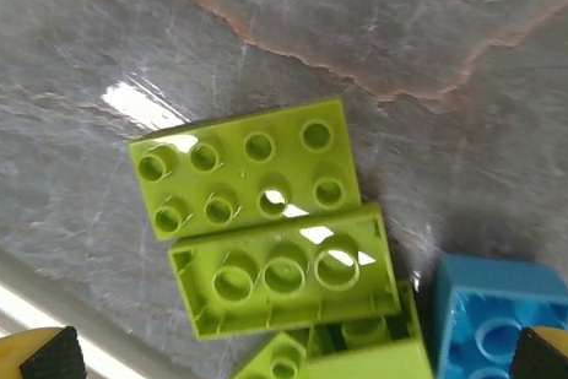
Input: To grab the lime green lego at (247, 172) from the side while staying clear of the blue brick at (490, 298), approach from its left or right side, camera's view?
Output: Left.
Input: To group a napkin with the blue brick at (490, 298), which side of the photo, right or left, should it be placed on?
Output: Right.
